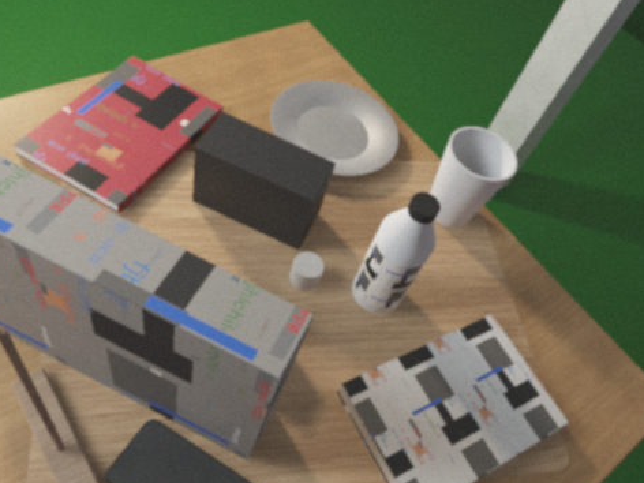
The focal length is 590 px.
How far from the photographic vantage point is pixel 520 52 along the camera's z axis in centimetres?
260.0

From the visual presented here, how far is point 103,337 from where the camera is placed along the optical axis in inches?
18.87

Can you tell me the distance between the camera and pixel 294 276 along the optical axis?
673mm

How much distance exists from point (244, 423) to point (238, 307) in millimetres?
125

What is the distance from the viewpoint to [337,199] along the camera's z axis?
77.5 cm

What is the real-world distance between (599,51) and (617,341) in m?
0.863

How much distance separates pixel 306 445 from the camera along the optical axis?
22.86 inches

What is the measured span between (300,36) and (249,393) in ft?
2.248

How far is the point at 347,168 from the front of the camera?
79.3 centimetres

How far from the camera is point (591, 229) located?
2051mm

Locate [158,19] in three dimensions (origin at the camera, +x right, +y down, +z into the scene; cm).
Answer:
(-59.9, -81.4, 220.1)

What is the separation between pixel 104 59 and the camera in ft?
6.635

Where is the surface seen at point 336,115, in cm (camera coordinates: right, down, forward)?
(2.1, -18.3, 86.3)

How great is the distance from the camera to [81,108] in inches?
29.58

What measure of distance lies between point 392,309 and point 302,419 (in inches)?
6.74

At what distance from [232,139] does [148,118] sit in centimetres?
16.6

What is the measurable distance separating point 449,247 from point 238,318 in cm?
42.2

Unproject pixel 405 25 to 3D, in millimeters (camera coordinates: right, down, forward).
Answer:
(358, -920, 2528)
